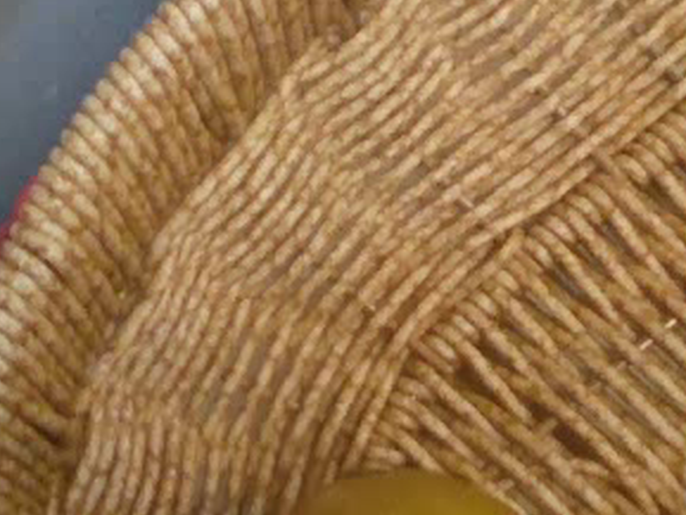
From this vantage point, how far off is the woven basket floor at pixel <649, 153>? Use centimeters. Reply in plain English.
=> Somewhere near 24.9 centimeters.
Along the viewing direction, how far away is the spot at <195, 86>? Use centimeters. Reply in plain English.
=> 20.2 centimeters, roughly.
